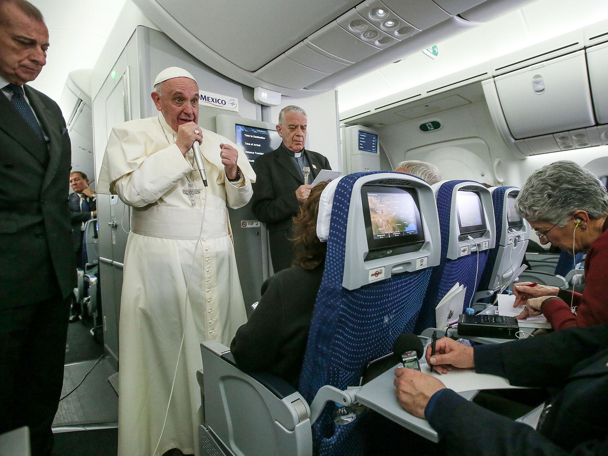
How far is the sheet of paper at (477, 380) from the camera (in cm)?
111.8
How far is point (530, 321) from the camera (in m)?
1.899
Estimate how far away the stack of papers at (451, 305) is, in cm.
185.8
